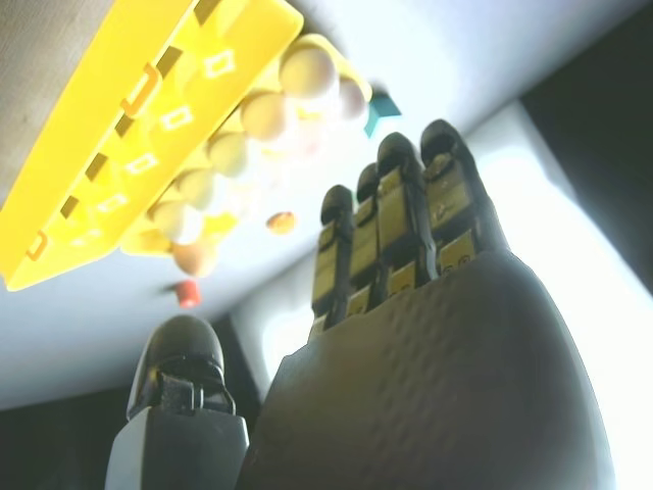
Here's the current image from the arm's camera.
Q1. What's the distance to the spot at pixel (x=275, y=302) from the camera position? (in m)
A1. I'd say 0.709 m.

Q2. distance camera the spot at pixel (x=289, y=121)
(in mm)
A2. Roughly 215 mm from the viewpoint.

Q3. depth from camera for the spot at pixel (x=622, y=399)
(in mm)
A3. About 494 mm from the camera.

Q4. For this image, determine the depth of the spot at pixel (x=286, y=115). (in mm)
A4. 214 mm or so.

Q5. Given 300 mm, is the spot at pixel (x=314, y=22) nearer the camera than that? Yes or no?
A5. Yes.

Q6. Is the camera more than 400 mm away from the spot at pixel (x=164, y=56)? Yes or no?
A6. No.

